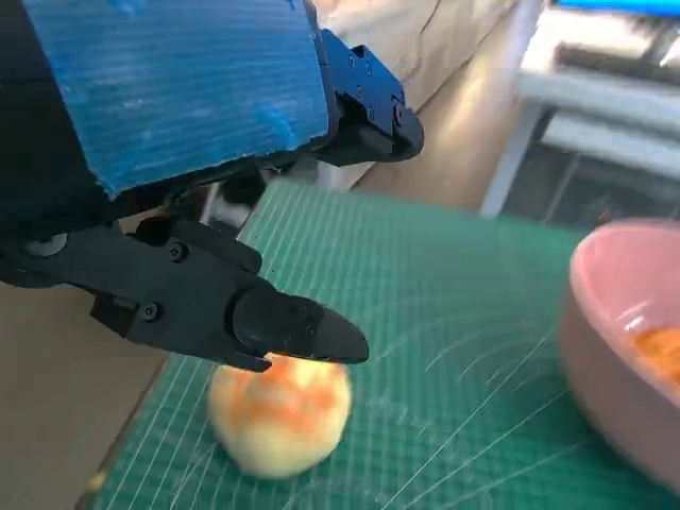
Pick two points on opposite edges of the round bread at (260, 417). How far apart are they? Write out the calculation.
Physical span ≈ 7.4 cm
Opposite edges: (208, 417), (347, 417)
Span in pixels = 347 - 208 = 139 px
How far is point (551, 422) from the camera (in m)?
0.271
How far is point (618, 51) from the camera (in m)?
0.952
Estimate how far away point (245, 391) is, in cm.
21.2
